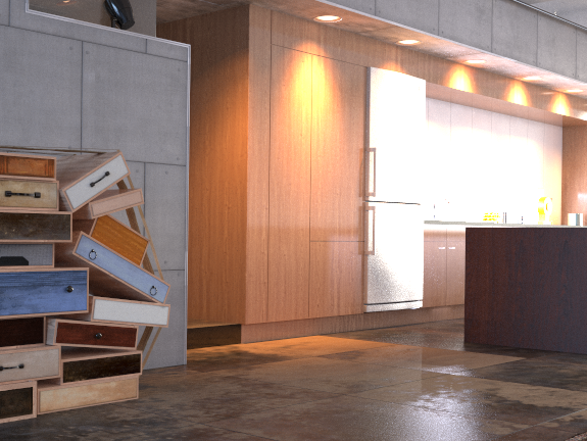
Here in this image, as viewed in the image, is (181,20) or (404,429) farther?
(181,20)

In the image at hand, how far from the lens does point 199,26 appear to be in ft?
24.9

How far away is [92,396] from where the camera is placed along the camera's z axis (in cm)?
450

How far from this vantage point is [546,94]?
1130cm

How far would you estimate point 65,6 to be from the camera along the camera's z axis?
17.8 ft

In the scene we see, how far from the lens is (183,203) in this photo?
237 inches

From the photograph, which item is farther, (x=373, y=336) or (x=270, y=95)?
(x=373, y=336)

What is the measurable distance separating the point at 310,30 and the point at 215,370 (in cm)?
335

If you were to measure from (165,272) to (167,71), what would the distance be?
1.31 meters

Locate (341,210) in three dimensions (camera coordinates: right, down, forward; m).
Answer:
(0.43, -0.09, 8.14)

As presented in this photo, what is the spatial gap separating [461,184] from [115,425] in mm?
7913

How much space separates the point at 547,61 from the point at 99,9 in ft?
20.0

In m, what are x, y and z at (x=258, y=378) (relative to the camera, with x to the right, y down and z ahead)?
(-0.21, 0.96, 5.49)

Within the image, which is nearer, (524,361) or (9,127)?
(9,127)

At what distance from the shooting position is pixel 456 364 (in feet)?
20.5

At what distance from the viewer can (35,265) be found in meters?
4.33

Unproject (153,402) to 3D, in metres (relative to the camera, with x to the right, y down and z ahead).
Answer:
(-0.72, 0.94, 4.63)

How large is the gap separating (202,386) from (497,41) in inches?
221

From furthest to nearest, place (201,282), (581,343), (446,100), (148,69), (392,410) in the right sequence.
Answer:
(446,100) → (201,282) → (581,343) → (148,69) → (392,410)

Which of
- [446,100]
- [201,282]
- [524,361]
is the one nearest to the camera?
[524,361]

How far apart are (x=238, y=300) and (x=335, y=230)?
4.25 ft

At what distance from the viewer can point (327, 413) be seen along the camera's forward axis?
4.44 metres

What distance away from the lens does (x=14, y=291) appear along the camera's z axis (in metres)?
4.18
